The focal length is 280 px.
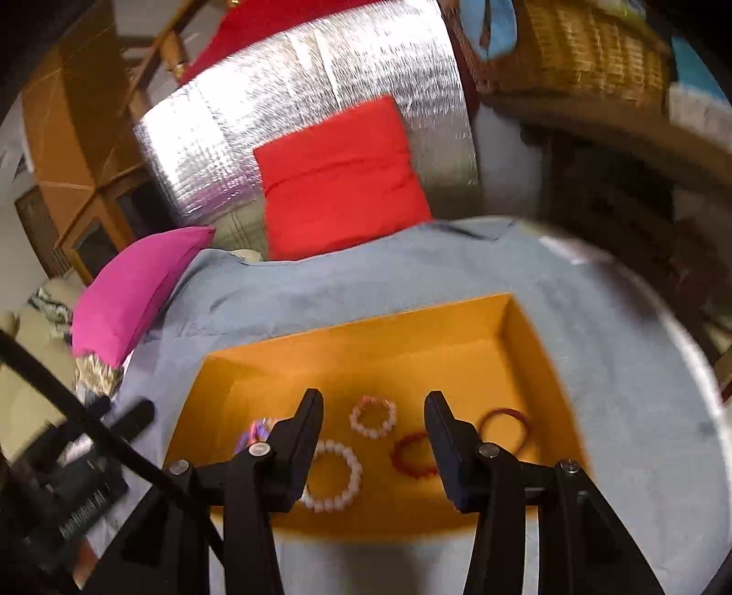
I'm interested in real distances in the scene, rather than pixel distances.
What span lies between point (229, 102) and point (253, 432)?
835 mm

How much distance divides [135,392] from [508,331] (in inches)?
25.13

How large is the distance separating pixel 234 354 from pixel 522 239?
47.7cm

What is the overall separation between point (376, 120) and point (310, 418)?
71.7 centimetres

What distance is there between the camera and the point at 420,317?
0.270 m

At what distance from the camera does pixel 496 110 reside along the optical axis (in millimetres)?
542

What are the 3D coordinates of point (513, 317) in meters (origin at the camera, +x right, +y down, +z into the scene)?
(0.139, -0.005, 0.251)

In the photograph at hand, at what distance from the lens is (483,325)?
0.909 feet

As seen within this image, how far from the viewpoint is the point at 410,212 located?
588mm

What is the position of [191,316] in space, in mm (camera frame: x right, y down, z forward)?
(-347, -13, 464)

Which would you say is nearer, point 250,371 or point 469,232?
point 250,371

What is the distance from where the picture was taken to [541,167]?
675 millimetres

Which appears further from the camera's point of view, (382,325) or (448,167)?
(448,167)

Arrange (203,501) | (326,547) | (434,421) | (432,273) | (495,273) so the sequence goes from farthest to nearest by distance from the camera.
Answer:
(432,273), (495,273), (326,547), (434,421), (203,501)

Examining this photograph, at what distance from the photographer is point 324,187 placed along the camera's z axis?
60.6cm

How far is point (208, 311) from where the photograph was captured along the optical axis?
46.3 cm

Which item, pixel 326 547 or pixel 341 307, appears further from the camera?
pixel 341 307

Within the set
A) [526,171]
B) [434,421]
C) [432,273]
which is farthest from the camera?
[526,171]

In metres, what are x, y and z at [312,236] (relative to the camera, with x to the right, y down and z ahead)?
(-0.134, -0.196, 0.611)

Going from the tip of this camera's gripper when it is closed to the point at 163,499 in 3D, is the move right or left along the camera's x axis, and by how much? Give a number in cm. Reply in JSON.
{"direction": "left", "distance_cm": 5.7}

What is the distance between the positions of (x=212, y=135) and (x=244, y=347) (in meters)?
0.735

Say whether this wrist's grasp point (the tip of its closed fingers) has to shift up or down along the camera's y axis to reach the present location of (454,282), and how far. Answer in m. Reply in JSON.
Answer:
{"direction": "up", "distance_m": 0.093}

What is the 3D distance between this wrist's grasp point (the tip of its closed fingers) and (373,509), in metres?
0.133

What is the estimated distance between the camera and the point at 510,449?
19.7 centimetres

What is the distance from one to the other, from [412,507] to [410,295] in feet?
0.888

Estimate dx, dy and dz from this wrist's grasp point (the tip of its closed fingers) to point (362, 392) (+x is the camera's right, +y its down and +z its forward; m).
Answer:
(-0.010, 0.037, 0.158)

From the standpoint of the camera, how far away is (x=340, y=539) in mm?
181
